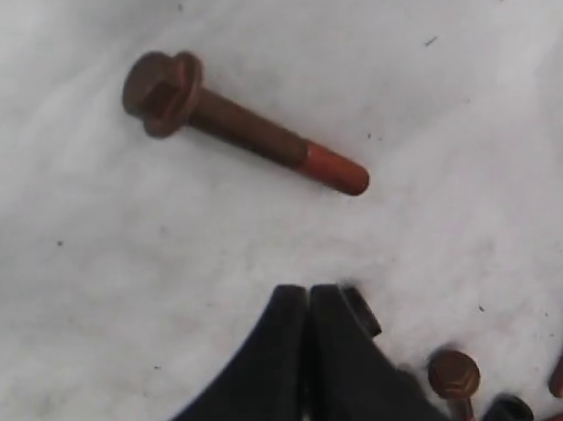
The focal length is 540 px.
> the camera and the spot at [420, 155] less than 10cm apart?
No.
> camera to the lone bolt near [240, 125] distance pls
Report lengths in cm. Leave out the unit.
12.8
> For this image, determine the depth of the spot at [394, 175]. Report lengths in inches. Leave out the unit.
6.7
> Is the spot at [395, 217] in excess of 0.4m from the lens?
No.
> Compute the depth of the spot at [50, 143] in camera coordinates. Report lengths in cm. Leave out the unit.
12.5
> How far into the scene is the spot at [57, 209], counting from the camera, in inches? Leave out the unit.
5.3
